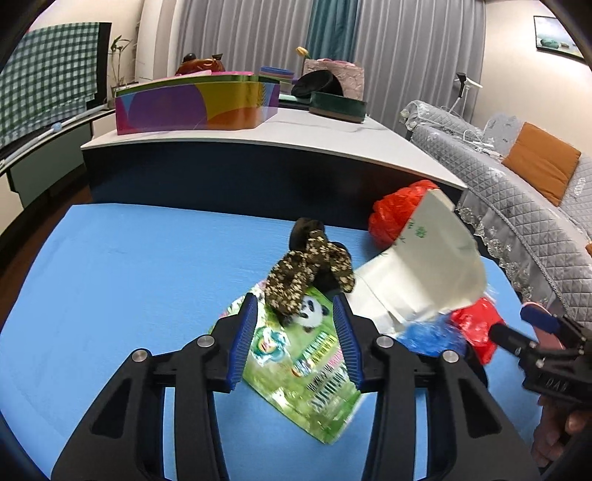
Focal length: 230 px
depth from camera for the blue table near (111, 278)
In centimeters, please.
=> Roughly 17.4 cm.
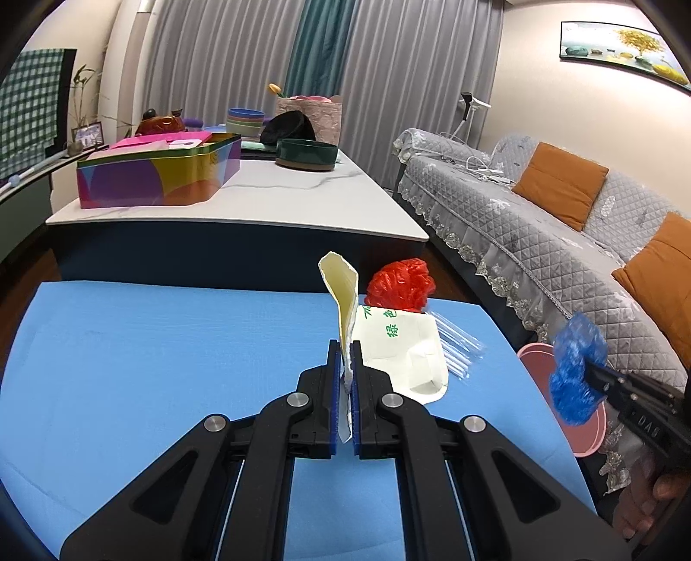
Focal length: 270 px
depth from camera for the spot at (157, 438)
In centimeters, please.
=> Roughly 15.0 cm.
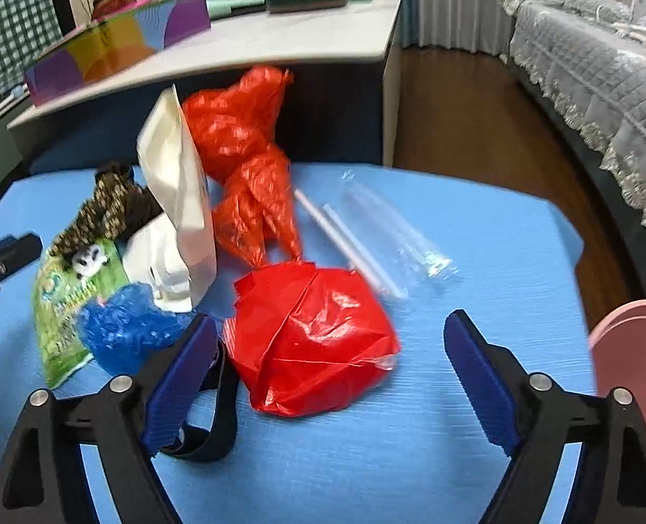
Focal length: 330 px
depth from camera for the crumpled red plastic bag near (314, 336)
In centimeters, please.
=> Roughly 13.9 cm.
